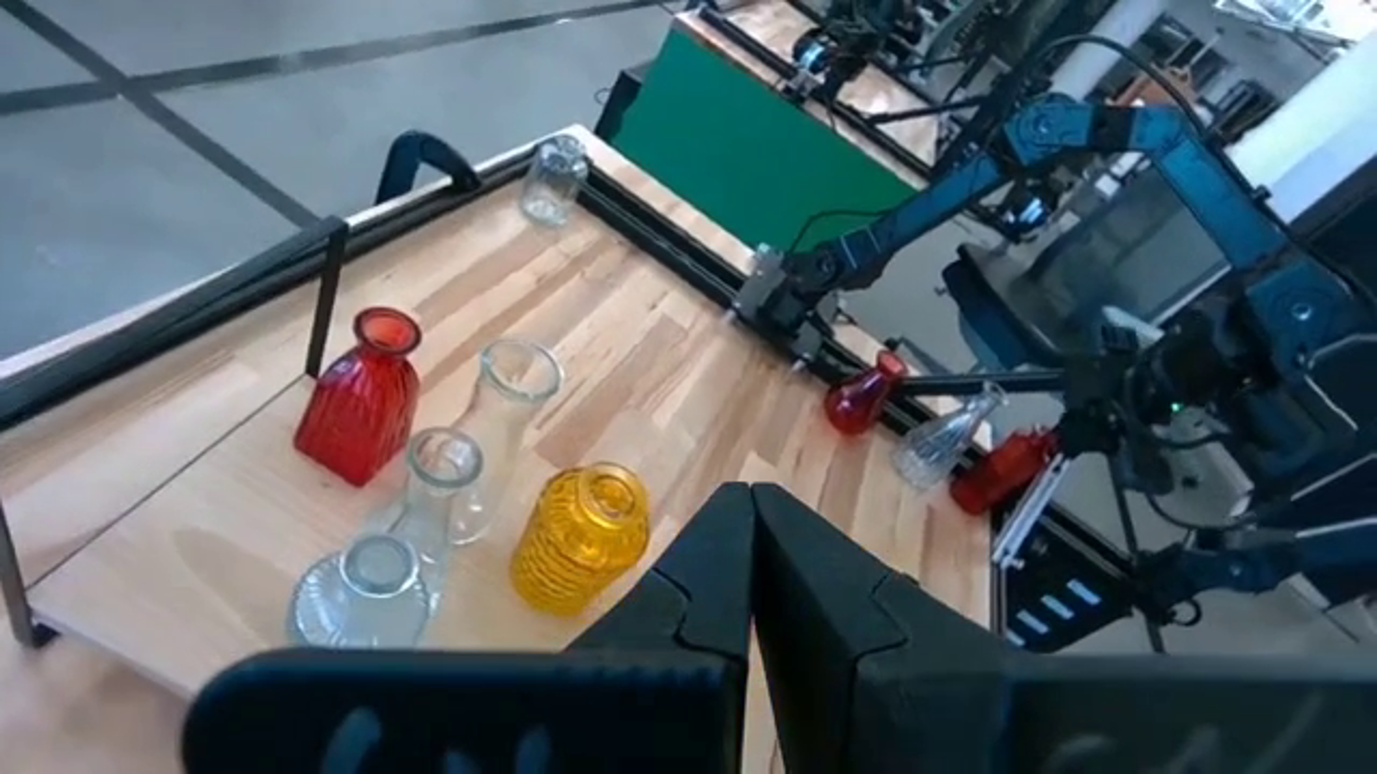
(1) Pushing the red vase seen at 356,422 from its left side in the image, would it travel toward the edge or the middle of the photo?
Solution: The middle
(2) Suppose a gust pushed the red vase seen at 356,422 rightward in the camera's view. Would that bring it nearer to the yellow vase seen at 586,538 side to side?
Solution: Yes
